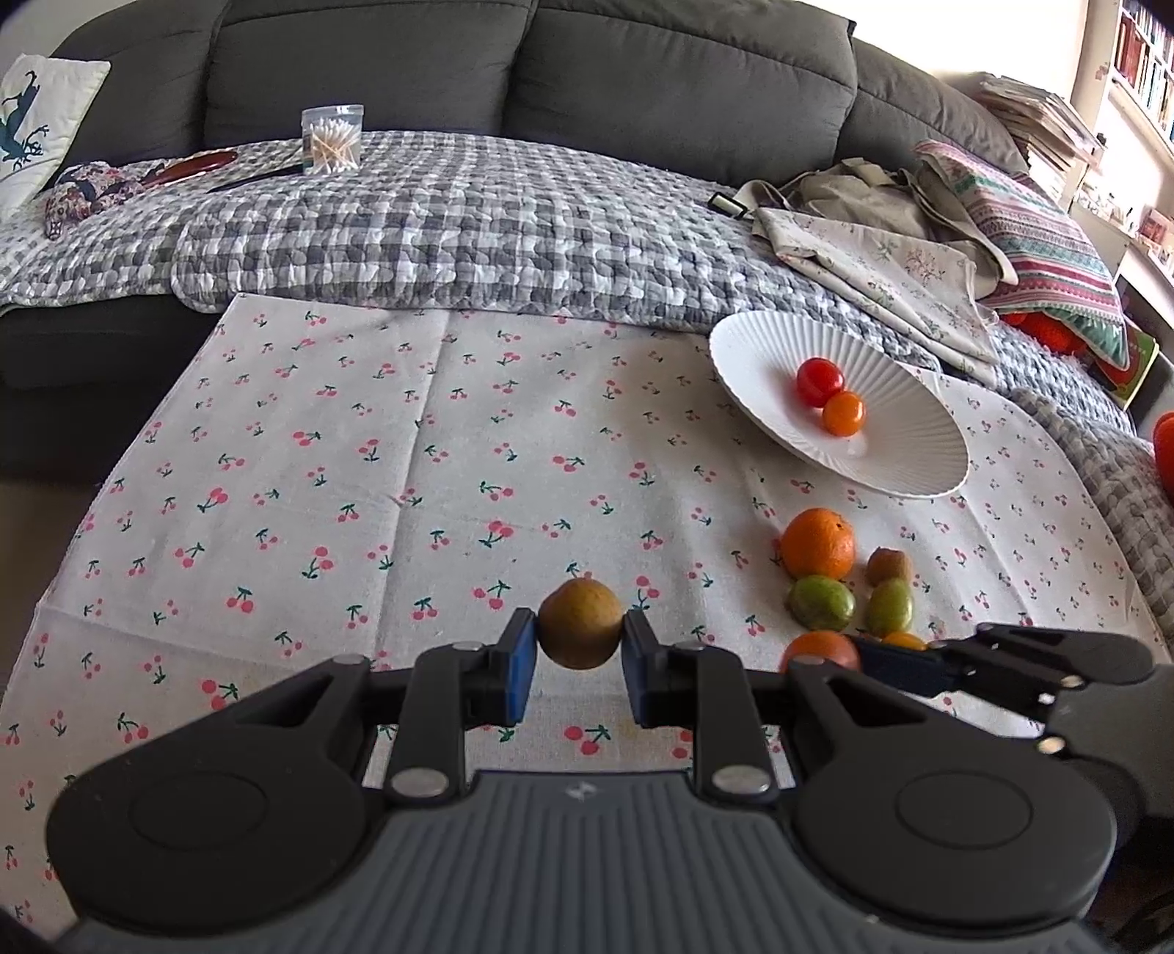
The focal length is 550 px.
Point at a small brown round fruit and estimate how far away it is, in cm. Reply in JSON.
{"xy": [580, 623], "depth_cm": 14.3}
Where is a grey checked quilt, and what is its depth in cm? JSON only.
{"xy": [456, 219], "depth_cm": 41.3}
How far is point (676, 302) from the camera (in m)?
0.436
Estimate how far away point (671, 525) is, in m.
0.292
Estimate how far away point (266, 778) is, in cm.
5.4
